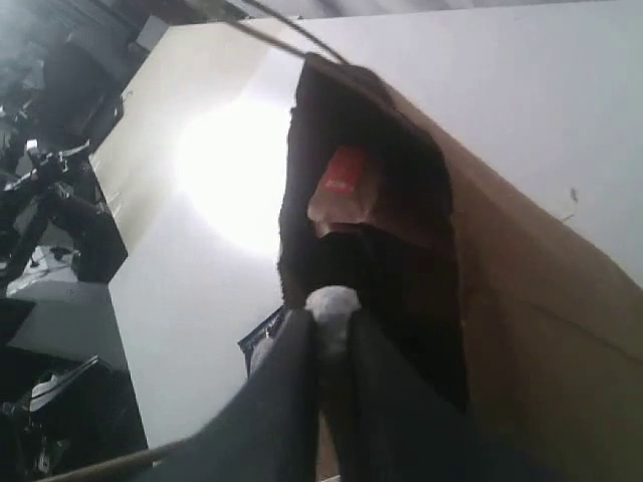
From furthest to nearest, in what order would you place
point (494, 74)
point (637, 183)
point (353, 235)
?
1. point (494, 74)
2. point (637, 183)
3. point (353, 235)

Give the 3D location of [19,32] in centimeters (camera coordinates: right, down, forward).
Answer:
(-124.6, -78.0, 207.2)

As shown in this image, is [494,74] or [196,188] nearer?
[494,74]

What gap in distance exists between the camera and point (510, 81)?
53.8cm

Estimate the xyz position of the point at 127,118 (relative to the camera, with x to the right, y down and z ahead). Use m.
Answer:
(-0.681, -0.358, 1.759)

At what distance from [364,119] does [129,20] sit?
2394 millimetres

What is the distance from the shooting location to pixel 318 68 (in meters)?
0.236

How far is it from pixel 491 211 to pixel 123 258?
1048 millimetres

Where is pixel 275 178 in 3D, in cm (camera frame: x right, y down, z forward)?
(-7.1, -6.8, 79.4)

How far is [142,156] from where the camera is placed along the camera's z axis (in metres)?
1.396

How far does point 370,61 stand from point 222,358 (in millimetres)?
489

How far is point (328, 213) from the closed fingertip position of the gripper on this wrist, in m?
0.079

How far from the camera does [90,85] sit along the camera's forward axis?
2.133 metres

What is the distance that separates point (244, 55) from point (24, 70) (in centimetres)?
134.4

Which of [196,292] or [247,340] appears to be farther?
[196,292]

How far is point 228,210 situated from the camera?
85.2cm

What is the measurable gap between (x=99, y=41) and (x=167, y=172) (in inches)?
53.96

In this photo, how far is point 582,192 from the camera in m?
0.419

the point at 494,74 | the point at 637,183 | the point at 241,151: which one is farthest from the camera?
the point at 241,151

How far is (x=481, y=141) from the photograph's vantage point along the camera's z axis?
0.525 metres

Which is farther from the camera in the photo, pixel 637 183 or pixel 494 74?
pixel 494 74

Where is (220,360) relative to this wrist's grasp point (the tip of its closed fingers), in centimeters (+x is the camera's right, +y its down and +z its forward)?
(-13.0, 15.2, 53.1)

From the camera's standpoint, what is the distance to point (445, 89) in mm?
609

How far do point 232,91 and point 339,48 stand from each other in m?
0.357

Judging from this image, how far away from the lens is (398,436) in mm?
69

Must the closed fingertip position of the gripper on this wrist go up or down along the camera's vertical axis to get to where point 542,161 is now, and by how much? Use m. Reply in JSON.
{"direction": "up", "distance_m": 0.087}

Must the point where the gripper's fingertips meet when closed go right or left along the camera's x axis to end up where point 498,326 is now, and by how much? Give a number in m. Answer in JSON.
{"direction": "right", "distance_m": 0.053}
